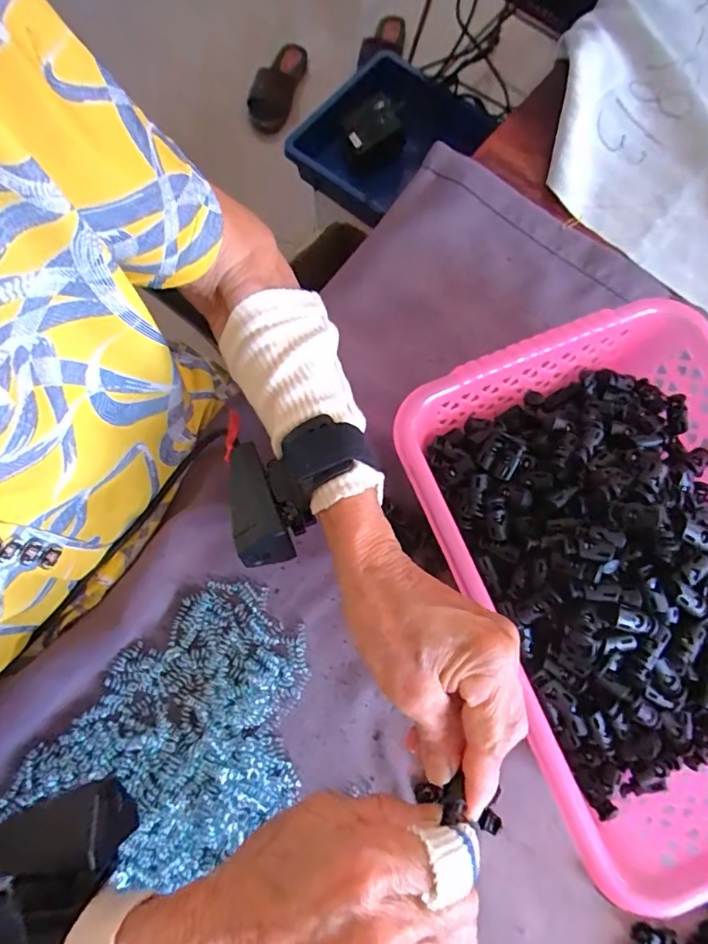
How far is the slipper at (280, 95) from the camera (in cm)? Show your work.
Opposite edges: (294, 43), (259, 132)
Physical span across the view ≈ 19.7 cm
Apparent span = √((294 − 259)² + (132 − 43)²) = 96 px
Focal length ≈ 510 px
Distance from the camera = focal length × physical span ÷ apparent span = 510 × 19.7 ÷ 96 = 104.7 cm
